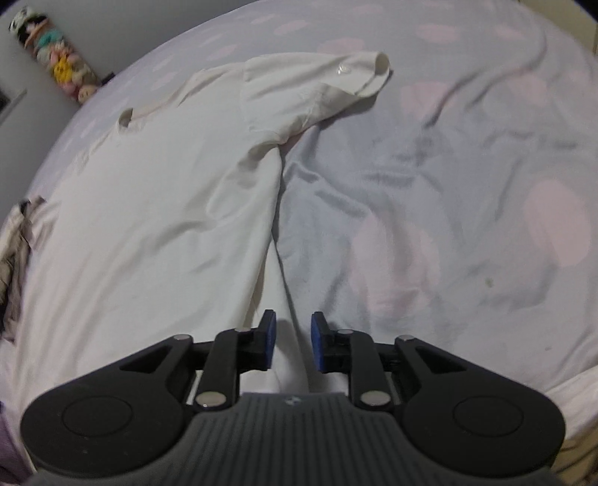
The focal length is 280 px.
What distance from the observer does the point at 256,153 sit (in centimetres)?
25.9

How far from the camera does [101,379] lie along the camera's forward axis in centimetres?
5.7

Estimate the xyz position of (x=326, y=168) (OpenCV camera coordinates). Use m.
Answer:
(0.028, -0.076, 0.239)

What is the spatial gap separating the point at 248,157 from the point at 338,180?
0.09 metres

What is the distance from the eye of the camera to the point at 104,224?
0.34 metres

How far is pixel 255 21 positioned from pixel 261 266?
695 millimetres

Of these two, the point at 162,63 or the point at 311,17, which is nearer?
the point at 311,17

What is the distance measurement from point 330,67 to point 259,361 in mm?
328

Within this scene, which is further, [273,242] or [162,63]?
[162,63]

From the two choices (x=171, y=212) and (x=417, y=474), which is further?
(x=171, y=212)

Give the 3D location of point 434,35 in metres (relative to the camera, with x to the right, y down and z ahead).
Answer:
(0.212, -0.335, 0.293)

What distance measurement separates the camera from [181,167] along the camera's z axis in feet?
1.06

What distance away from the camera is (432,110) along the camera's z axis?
0.745 feet

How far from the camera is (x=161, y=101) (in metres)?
0.45

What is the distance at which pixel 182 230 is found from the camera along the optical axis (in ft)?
0.90

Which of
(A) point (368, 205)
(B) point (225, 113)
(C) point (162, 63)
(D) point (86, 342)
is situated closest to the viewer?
(A) point (368, 205)

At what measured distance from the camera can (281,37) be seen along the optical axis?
42.3 centimetres

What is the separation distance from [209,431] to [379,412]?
3.8 centimetres

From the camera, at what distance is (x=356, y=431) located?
4.9 centimetres

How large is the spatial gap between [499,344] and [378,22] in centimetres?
51.0

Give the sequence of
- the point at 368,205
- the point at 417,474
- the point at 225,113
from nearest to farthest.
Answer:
the point at 417,474, the point at 368,205, the point at 225,113

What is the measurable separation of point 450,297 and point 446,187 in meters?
0.09

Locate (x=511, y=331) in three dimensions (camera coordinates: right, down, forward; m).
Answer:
(0.137, 0.047, 0.137)
